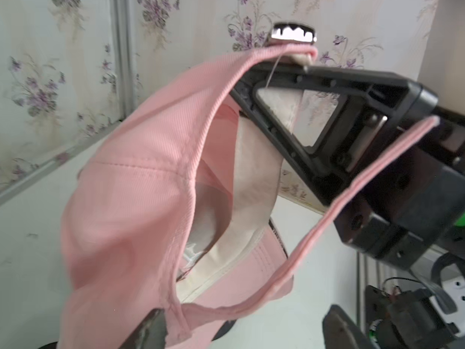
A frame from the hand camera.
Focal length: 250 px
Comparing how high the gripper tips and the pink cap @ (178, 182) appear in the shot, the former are lower.
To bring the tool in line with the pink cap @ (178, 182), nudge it left.
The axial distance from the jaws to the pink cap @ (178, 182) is 3.5 cm.
